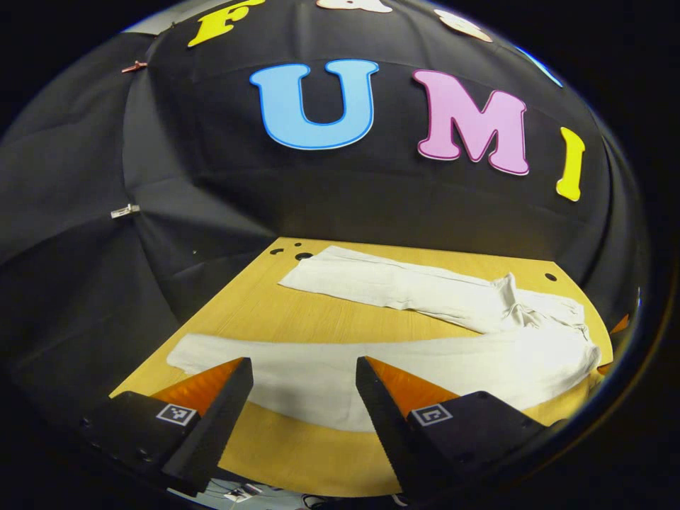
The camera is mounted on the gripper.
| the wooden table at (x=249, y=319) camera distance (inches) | 15.9 |
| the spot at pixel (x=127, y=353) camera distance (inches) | 18.2 |
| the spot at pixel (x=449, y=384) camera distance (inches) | 10.1 |
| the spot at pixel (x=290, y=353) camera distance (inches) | 12.6 |
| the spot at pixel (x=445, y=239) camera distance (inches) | 24.6 |
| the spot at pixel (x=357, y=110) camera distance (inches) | 17.2 |
